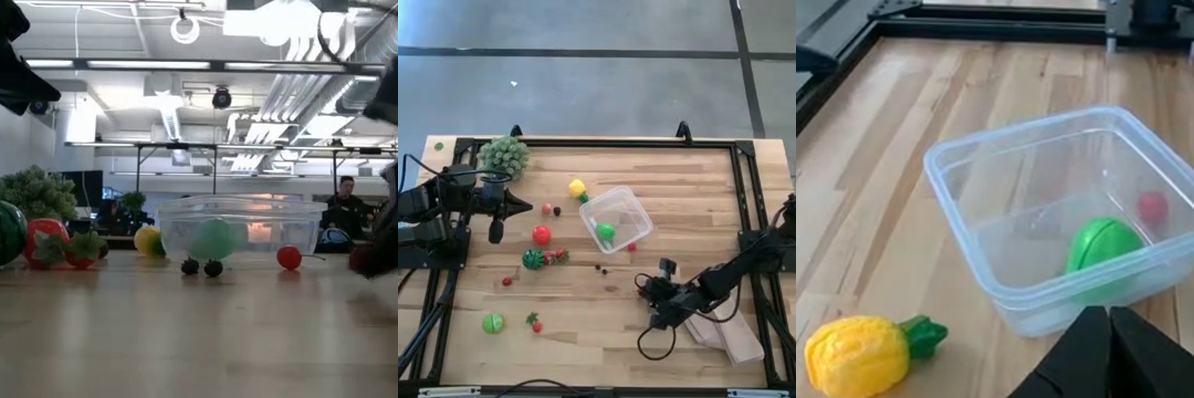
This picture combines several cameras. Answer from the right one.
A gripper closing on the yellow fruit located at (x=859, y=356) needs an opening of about 45 mm.
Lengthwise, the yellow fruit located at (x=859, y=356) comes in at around 71 mm.
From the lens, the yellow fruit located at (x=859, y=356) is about 289 mm away.
